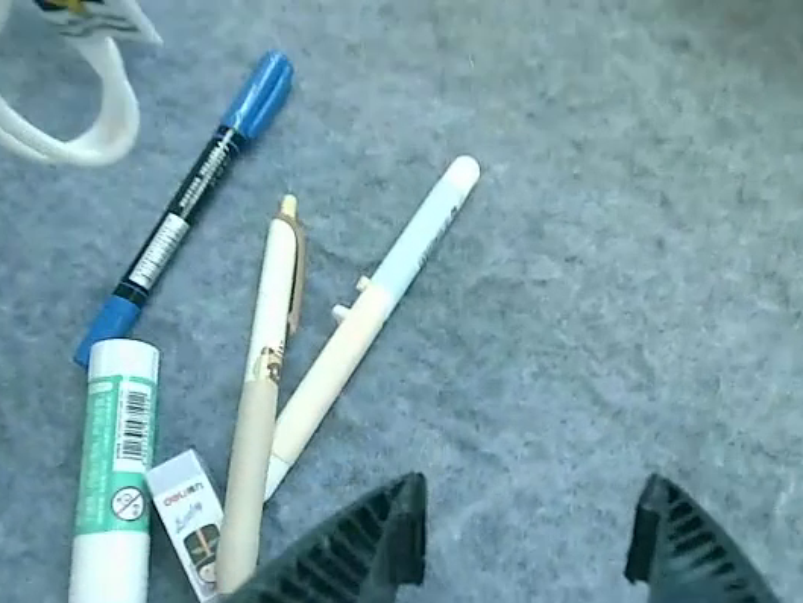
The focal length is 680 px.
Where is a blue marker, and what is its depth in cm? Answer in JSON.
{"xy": [193, 198], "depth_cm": 24.1}
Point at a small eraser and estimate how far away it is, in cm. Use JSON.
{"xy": [184, 509], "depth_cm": 19.9}
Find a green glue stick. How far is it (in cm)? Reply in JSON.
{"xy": [110, 470], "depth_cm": 19.8}
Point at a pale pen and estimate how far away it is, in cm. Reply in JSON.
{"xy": [380, 289], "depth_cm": 23.0}
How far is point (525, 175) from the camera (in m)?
0.258
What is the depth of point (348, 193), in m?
0.253
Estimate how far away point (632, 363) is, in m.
0.229
